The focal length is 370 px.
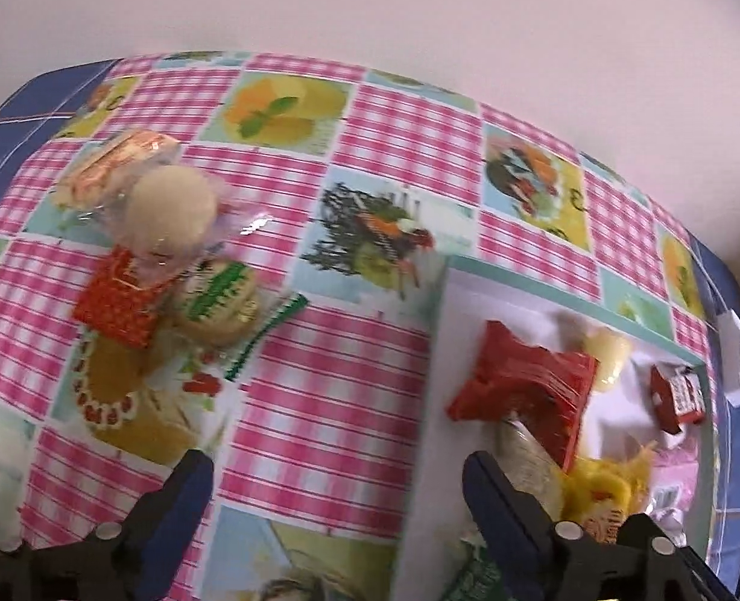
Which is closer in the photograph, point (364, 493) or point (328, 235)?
point (364, 493)

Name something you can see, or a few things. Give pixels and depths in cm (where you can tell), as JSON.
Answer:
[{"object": "pink checked cloth", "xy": [324, 365], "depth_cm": 20.4}, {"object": "tray", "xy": [447, 280]}, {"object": "green-labelled biscuit", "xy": [222, 298], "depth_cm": 18.9}, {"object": "red packet", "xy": [119, 298], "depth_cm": 18.9}, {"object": "cream round pastry", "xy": [168, 208], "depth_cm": 17.8}]

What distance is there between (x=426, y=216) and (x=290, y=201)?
0.326 feet

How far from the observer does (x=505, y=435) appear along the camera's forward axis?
0.632 feet

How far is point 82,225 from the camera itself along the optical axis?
21.8 centimetres

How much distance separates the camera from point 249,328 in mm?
188

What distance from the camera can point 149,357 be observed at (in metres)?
0.185

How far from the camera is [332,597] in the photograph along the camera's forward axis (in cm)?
14.4

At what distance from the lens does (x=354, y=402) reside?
0.197 m

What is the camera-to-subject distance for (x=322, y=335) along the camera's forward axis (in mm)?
212

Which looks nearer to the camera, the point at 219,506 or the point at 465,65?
the point at 219,506

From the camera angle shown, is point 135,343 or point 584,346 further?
point 584,346

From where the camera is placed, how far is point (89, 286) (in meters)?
0.190

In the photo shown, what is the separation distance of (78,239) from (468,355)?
28.9cm

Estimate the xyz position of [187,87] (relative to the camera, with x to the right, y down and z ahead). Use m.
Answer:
(-0.181, -0.234, 0.309)

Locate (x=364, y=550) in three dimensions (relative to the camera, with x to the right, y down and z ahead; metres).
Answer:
(0.000, 0.127, 0.159)

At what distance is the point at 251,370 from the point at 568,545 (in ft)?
0.572

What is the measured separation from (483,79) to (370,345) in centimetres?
32.1
